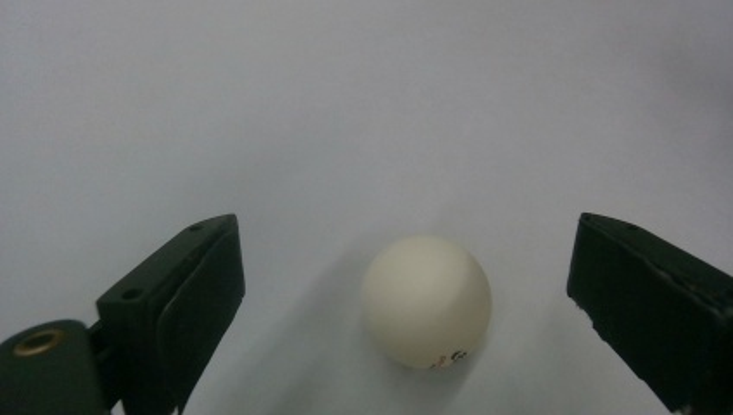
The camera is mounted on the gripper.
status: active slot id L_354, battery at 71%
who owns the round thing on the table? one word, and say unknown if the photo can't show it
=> unknown
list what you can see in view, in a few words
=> white ball, two dark gripper fingers, pale surface
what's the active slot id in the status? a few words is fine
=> it's L_354
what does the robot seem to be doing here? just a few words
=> reaching to grasp a ball
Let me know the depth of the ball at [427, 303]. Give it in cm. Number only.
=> 10.4
